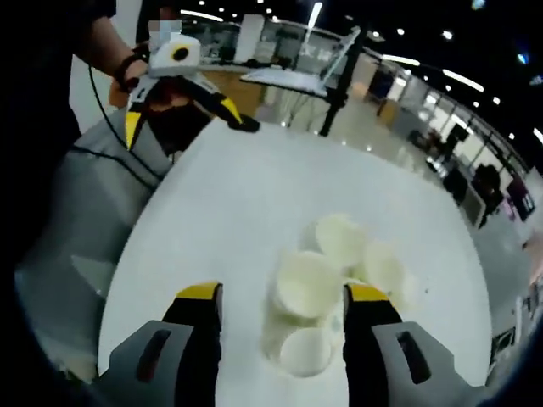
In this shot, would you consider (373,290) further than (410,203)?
No

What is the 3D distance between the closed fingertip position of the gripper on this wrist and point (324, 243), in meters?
0.092

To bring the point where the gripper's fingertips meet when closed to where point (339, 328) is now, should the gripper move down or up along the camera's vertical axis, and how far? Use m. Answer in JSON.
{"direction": "down", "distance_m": 0.086}

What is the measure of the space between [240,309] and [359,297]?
176 mm

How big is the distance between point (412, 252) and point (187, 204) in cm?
49.8

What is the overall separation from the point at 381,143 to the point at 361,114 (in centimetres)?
141.5

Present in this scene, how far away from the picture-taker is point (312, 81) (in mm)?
559

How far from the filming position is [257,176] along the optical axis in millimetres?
373

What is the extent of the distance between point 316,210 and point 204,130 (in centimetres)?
38.4

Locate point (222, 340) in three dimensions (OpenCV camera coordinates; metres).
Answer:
(-0.073, 0.168, 0.171)

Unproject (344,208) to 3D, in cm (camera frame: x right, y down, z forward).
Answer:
(13.8, 0.4, 37.4)

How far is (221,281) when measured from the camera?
223 millimetres

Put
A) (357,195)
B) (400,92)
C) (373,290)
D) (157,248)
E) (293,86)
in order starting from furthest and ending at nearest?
1. (400,92)
2. (293,86)
3. (357,195)
4. (157,248)
5. (373,290)

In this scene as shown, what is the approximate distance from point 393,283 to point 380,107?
524.2cm

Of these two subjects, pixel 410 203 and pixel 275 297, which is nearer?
pixel 275 297

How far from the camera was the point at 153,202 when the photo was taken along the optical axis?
0.270 m

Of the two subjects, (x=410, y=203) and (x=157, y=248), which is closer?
(x=157, y=248)

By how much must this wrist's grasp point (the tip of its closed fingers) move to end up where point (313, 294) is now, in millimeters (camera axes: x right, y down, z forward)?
(22, 34, 37)

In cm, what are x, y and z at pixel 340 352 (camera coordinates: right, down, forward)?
(8.6, 21.0, 18.5)

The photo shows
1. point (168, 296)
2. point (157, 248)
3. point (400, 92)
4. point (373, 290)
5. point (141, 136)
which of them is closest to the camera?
point (373, 290)

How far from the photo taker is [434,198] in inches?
22.37

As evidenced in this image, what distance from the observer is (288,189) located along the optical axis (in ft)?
1.215

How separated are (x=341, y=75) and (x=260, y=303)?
754mm

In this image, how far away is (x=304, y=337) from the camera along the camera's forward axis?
0.429 ft

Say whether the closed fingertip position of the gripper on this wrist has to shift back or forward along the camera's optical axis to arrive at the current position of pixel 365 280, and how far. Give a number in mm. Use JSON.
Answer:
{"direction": "forward", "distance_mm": 69}

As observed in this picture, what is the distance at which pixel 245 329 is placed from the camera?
0.619ft

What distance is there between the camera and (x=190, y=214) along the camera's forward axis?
10.87 inches
